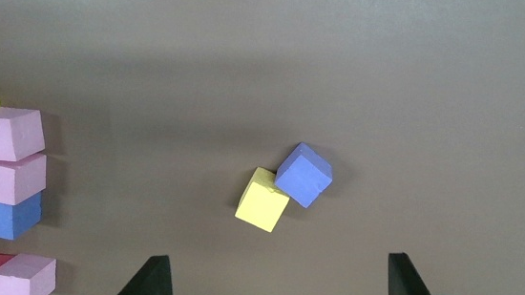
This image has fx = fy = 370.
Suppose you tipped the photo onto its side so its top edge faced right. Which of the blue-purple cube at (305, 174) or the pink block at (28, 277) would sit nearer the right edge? The blue-purple cube.
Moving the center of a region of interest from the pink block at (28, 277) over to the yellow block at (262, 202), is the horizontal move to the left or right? Right.
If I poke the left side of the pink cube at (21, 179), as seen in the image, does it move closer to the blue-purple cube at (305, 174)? Yes.
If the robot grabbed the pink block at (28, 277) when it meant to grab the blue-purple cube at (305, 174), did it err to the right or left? Left.
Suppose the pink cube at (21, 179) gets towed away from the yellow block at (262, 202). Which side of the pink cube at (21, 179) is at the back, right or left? Right.
